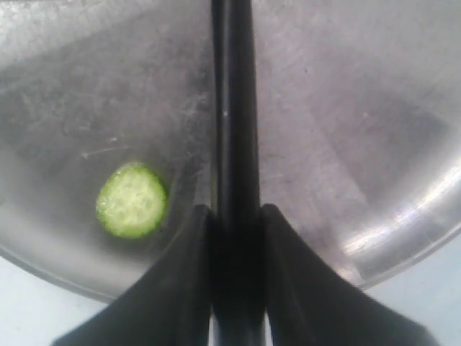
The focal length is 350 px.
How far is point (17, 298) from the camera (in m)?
0.142
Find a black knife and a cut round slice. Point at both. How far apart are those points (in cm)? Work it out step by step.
Black knife: at (234, 108), depth ≈ 10.9 cm
Cut round slice: at (131, 200), depth ≈ 12.8 cm
Offset in the image plane ≈ 4.8 cm
Depth offset = 12.8 - 10.9 = 1.9 cm
Distance = sqrt(offset in the image plane^2 + depth offset^2) = sqrt(4.8^2 + 1.9^2) = 5.2 cm
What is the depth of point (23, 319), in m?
0.143
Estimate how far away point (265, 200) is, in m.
0.140
